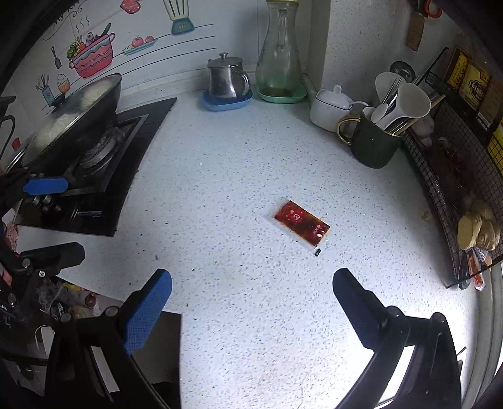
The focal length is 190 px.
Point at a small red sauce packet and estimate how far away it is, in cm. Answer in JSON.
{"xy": [301, 222], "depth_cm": 24.0}
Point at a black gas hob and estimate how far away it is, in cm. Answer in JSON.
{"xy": [119, 164], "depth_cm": 31.0}
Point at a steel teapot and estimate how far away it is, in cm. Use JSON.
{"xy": [226, 80], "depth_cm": 33.5}
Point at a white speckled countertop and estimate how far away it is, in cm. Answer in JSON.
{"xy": [219, 188], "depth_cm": 27.5}
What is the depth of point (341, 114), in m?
0.289
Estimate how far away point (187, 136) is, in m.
0.344
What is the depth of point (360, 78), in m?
0.291
